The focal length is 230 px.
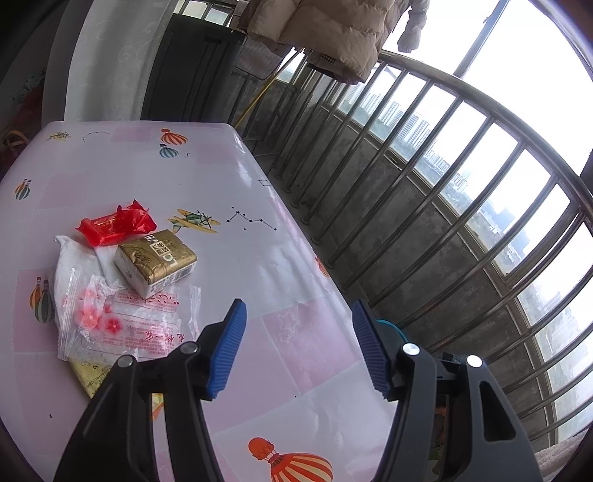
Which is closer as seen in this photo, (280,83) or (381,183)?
(381,183)

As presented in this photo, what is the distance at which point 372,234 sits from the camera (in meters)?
1.022

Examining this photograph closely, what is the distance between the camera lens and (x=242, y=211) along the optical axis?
13.35 inches

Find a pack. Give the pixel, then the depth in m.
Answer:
[156, 260], 0.178 m

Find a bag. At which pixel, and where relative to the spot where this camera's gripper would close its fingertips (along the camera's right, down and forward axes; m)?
(122, 323), offset (-0.143, 0.026, 0.010)

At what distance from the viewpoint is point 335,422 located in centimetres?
18.4

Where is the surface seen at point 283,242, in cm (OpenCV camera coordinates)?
(-1.9, -1.1, 33.2)

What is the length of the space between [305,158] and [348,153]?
35.6 cm

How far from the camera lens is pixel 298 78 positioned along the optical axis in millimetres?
1288

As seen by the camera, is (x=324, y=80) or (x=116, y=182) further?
(x=324, y=80)

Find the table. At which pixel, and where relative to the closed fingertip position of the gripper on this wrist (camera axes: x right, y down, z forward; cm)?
(237, 208), offset (-9.0, -9.9, 20.9)

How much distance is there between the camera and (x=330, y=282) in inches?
12.75

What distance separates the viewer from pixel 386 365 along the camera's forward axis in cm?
7.0

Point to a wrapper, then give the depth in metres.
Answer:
(115, 226), 0.196 metres

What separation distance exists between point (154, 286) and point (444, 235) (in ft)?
2.594

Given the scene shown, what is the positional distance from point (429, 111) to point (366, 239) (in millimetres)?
654

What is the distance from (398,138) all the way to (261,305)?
0.891 m

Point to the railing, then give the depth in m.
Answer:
(422, 205), 0.715 m

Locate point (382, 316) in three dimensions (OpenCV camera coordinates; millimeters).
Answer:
(408, 318, 1002)

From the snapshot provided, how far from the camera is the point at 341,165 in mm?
1052

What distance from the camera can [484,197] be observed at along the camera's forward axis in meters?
0.525

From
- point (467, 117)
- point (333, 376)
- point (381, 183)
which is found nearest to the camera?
point (333, 376)
